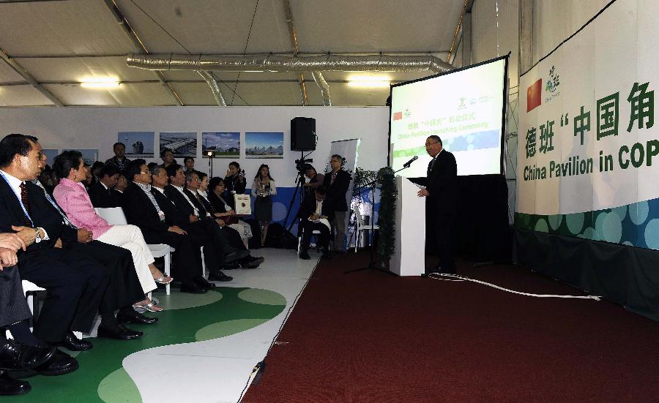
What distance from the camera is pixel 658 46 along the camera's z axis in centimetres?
331

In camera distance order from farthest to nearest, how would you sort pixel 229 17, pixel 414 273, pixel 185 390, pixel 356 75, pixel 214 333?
1. pixel 356 75
2. pixel 229 17
3. pixel 414 273
4. pixel 214 333
5. pixel 185 390

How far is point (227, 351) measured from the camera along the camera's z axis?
2.65 m

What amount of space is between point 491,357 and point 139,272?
92.1 inches

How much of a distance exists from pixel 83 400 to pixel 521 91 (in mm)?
6058

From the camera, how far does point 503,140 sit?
5.88 meters

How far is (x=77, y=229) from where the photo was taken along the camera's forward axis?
9.59 feet

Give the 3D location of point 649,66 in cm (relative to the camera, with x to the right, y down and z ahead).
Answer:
(225, -95, 343)

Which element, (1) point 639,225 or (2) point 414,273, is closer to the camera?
(1) point 639,225

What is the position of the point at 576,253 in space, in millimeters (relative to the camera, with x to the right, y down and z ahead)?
(2319, 488, 4594)

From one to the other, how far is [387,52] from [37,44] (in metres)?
7.64

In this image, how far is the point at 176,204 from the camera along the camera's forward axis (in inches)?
195

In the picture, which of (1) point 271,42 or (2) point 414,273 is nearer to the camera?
(2) point 414,273

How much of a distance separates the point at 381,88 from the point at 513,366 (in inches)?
423

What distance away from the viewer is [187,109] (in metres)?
9.29

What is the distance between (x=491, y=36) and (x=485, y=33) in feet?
1.51

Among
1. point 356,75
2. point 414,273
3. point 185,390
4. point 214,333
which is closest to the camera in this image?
point 185,390

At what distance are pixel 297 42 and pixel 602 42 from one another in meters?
7.61

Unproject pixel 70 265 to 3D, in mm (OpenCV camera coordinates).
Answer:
(-1390, 342, 2629)

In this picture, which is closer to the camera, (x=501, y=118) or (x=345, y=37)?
(x=501, y=118)

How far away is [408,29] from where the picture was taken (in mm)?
10258

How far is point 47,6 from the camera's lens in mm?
9508

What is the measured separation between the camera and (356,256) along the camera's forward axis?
292 inches
